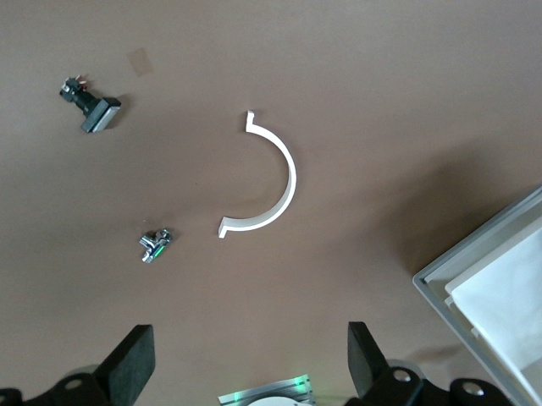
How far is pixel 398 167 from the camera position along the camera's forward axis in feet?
1.68

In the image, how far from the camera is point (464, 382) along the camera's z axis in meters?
0.10

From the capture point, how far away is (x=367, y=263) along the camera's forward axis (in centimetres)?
58.1

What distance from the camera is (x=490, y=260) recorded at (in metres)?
0.42

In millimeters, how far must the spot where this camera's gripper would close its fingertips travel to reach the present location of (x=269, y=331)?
488

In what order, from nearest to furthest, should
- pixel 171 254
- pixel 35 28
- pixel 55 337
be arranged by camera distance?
pixel 35 28, pixel 171 254, pixel 55 337

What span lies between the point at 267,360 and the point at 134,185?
42.6 cm

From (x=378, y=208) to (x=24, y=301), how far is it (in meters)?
0.60

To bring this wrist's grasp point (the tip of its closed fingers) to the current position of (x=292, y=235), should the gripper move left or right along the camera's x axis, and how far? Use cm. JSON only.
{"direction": "right", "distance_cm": 4.1}

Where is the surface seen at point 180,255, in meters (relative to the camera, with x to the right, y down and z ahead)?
(-0.150, 0.078, 0.529)

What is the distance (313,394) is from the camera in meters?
0.71

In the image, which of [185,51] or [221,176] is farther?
[221,176]

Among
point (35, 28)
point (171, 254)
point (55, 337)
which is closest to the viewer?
point (35, 28)

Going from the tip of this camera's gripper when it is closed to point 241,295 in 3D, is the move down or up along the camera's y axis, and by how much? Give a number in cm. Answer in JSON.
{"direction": "down", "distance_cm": 9.4}

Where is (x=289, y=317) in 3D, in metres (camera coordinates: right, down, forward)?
(0.029, 0.207, 0.611)

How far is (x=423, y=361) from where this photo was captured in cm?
70.9

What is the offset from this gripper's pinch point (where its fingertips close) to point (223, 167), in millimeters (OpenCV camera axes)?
(-62, -120, 313)

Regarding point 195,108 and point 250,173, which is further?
point 250,173

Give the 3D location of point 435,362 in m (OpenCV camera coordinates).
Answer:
(0.356, 0.343, 0.715)

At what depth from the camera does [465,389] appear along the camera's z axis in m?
0.10

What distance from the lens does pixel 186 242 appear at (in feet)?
1.71

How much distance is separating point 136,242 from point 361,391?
0.46 m

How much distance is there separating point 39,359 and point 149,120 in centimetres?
48.5

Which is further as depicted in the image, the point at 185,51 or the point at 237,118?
the point at 237,118

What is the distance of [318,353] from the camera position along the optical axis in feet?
2.17

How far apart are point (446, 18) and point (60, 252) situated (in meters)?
0.65

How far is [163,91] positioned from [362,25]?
27.2cm
